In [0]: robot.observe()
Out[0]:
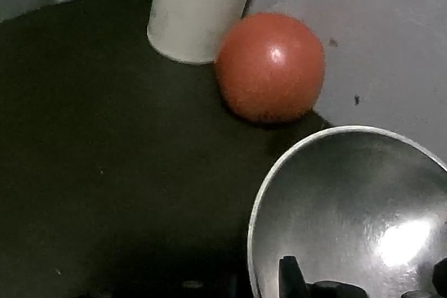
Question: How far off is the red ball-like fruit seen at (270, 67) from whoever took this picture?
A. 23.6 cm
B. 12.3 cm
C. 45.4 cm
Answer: A. 23.6 cm

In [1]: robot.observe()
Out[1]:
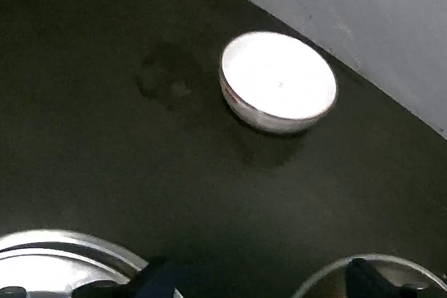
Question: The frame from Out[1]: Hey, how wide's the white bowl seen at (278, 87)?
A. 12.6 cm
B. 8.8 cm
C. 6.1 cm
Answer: B. 8.8 cm

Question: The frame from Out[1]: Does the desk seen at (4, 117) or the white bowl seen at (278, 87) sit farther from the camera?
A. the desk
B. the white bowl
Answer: B. the white bowl

